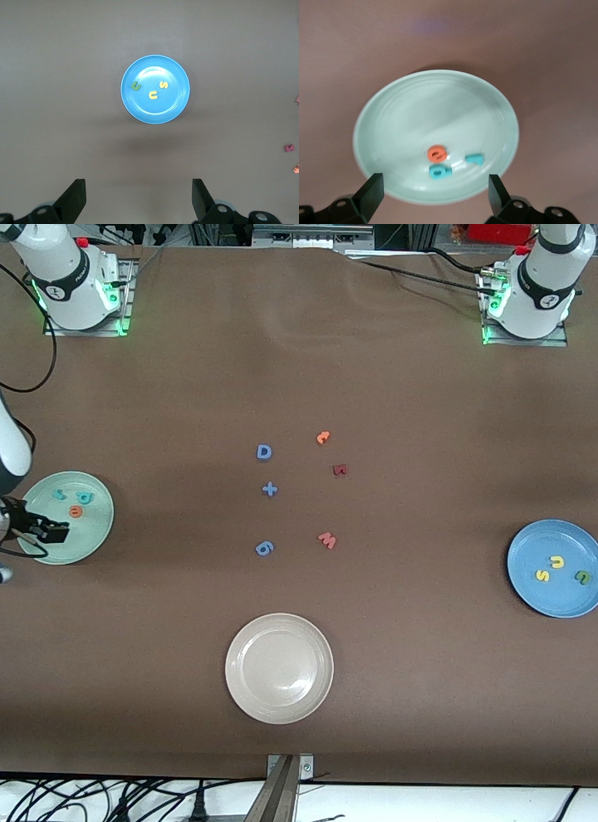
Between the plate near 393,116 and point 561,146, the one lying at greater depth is point 561,146.
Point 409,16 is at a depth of 178 millimeters.
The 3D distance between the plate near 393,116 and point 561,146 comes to 252 millimeters.
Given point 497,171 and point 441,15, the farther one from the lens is point 497,171.
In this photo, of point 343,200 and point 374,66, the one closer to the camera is point 343,200.
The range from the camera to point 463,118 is 233 millimeters.
